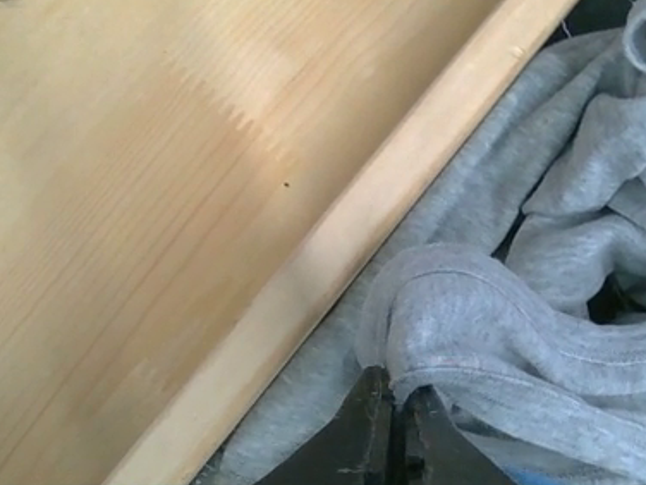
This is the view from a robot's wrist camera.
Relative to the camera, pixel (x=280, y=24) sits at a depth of 240 mm.
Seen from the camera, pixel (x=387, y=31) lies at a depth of 240 mm.
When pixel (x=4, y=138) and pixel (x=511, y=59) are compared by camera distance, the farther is pixel (x=4, y=138).
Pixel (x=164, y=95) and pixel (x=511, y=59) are 116 mm apart.
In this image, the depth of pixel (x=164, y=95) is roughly 237 mm.
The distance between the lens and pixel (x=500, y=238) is 215 mm.
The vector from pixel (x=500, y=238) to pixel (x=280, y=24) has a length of 105 mm.
